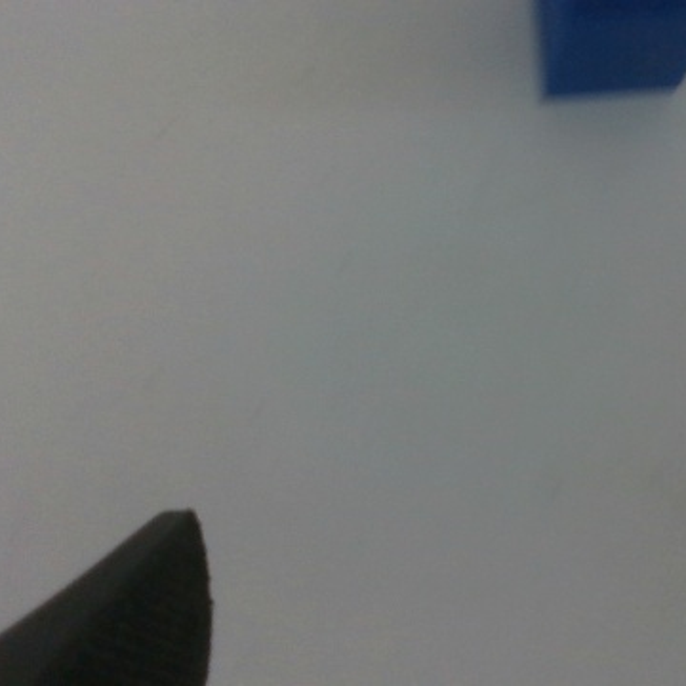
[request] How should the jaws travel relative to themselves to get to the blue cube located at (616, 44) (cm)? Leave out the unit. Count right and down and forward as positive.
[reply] [5.2, -5.6, 20.7]
